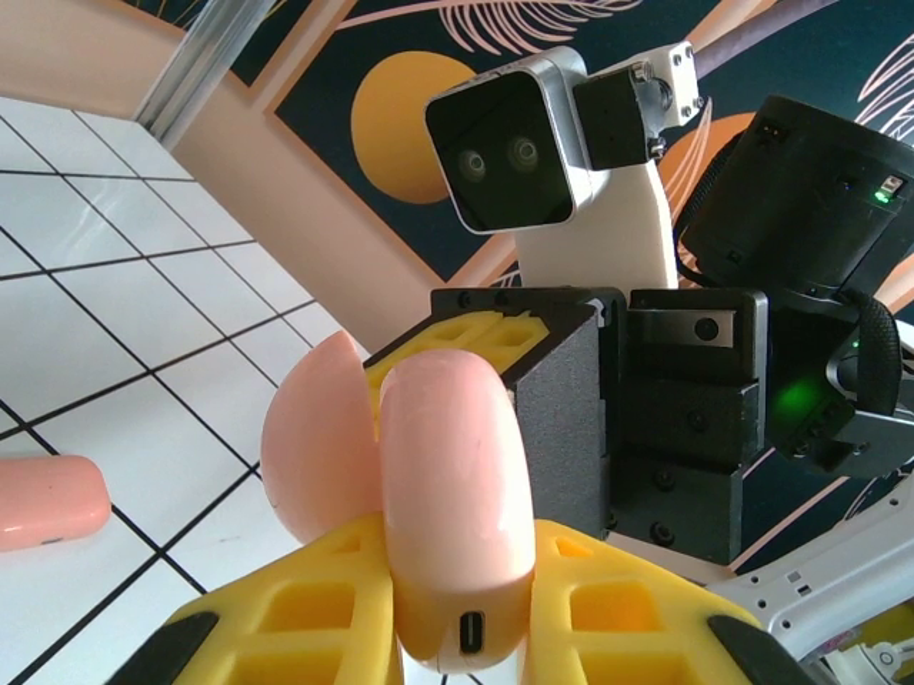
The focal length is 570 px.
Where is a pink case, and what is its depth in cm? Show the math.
Pixel: (54, 500)
Edge pixels: (51, 457), (56, 541)
Apparent span = √((56 - 51)² + (541 - 457)²) = 84 px
Real span ≈ 4.2 cm
Distance = focal length × real span / apparent span = 570 × 4.2 / 84 = 28.5 cm
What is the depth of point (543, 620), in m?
0.06
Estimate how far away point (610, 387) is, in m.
0.15
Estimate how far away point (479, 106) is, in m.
0.15
